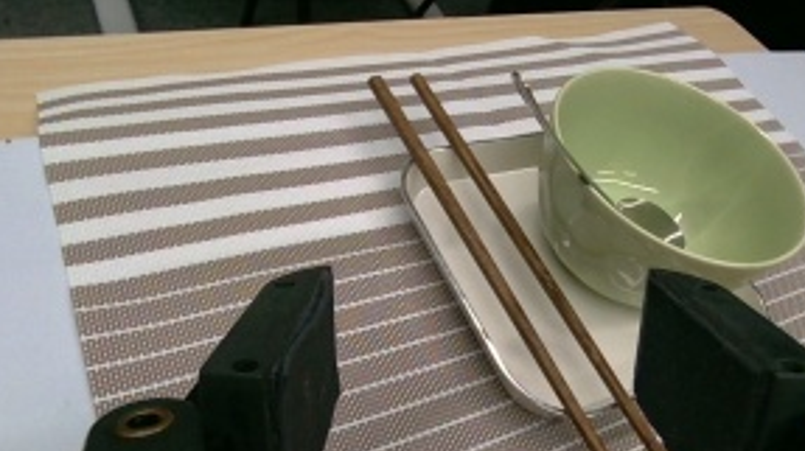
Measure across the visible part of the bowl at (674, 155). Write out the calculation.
True size ≈ 12.0 cm
Edges: (539, 187), (803, 187)
Size in the image = 803 - 539 = 264 px
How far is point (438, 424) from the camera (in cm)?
23.5
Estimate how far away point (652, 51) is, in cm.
44.3
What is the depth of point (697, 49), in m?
0.46
